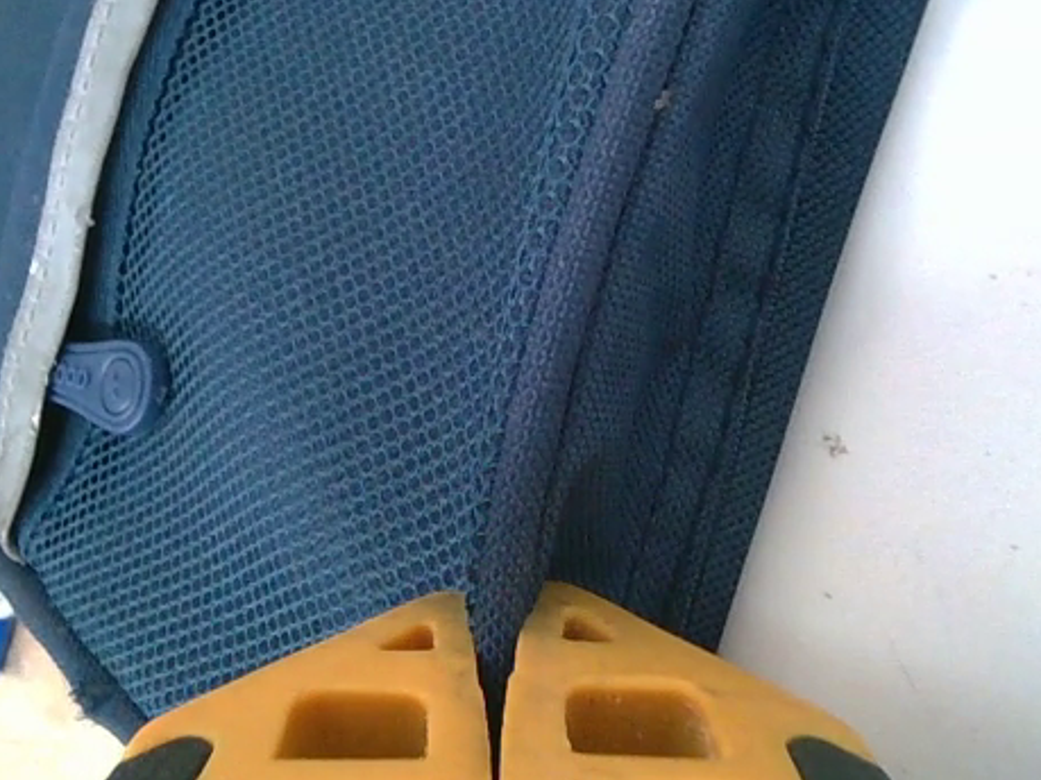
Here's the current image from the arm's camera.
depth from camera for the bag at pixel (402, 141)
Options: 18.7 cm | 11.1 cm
11.1 cm

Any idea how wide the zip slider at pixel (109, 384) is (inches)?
0.5 in

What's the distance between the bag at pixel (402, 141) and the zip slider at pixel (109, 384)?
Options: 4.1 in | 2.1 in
2.1 in

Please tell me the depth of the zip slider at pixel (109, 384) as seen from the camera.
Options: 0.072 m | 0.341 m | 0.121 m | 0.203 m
0.121 m

